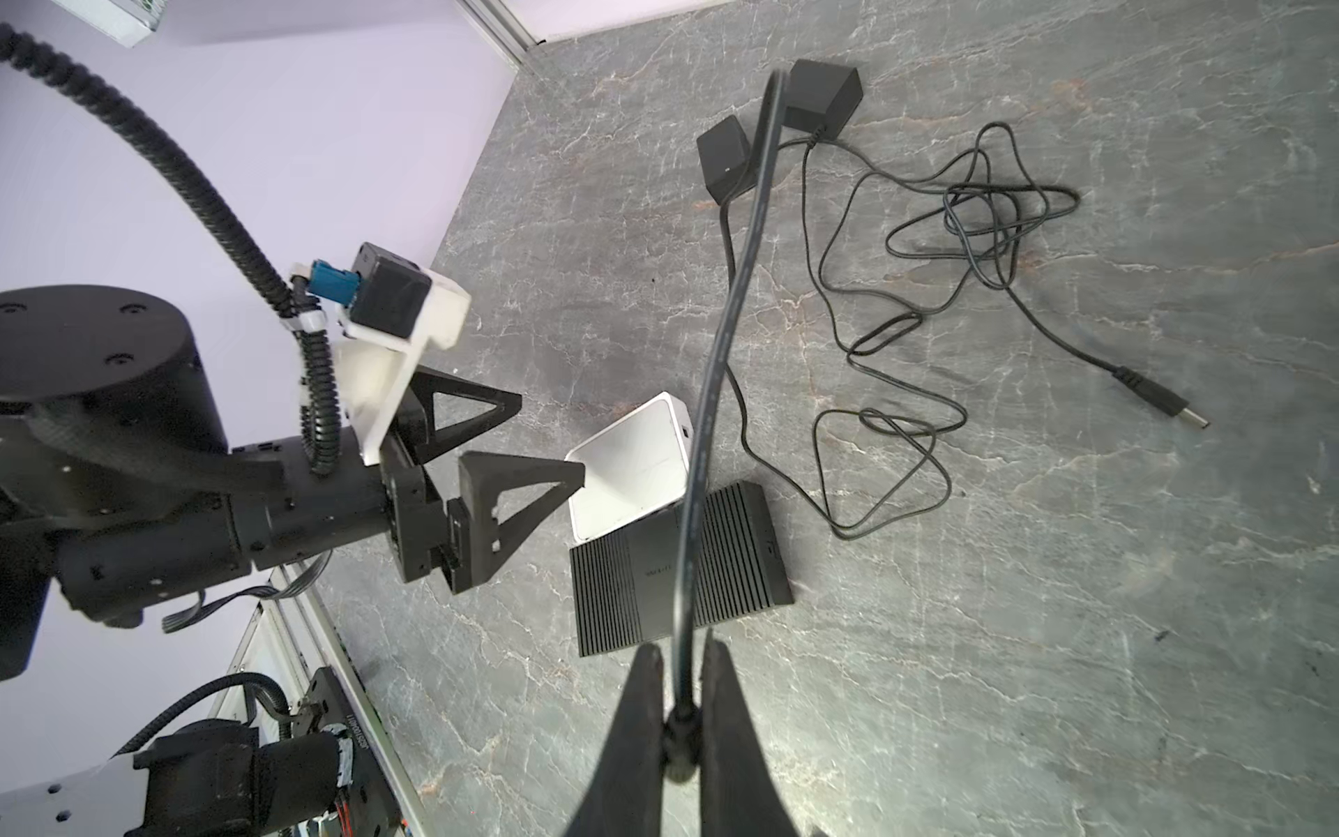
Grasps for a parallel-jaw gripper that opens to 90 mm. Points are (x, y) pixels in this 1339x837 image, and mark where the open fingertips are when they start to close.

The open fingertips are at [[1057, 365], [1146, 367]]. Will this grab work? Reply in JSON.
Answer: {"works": false, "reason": "slips"}

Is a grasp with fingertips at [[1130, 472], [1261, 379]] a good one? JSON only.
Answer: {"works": false, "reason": "slips"}

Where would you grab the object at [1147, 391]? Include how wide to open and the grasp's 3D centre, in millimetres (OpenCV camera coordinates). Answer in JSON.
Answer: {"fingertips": [[1084, 389], [1116, 343]], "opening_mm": 24, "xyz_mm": [196, -15, 218]}

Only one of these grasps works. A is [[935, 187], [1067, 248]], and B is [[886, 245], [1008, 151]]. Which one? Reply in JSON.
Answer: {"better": "A", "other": "slips"}

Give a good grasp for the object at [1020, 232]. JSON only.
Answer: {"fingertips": [[921, 278], [1065, 156]]}

